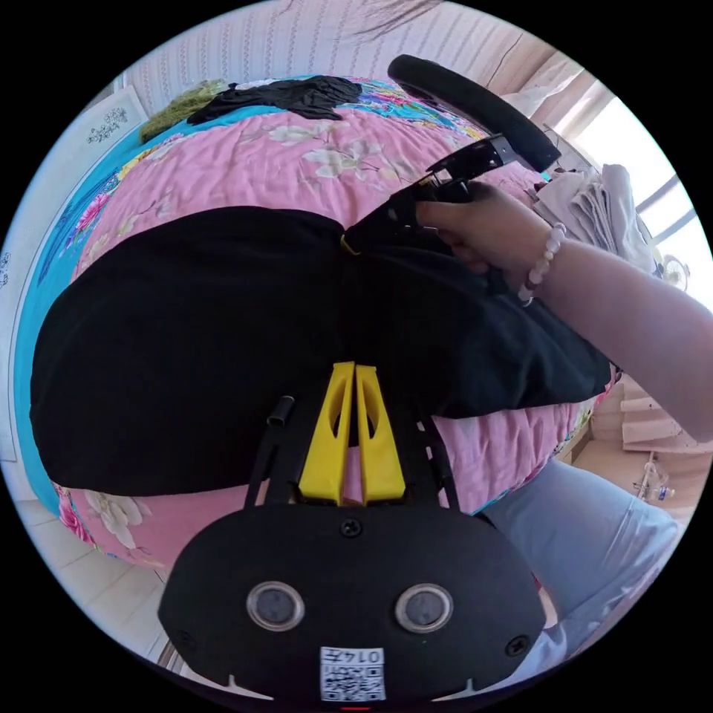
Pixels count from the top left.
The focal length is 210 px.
Which is nearest the camera out of point [515, 402] and point [179, 289]? Return JSON.

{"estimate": "point [179, 289]"}

Please compute the straight-line distance between point [223, 385] and point [179, 289]. [mm] Return JSON.

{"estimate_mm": 104}

How much extra distance from the camera does point [384, 197] have compared with point [265, 205]? [mm] Return JSON.

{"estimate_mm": 45}

Point [384, 197] from point [515, 402], distance? [mm] Return JSON.

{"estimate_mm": 328}

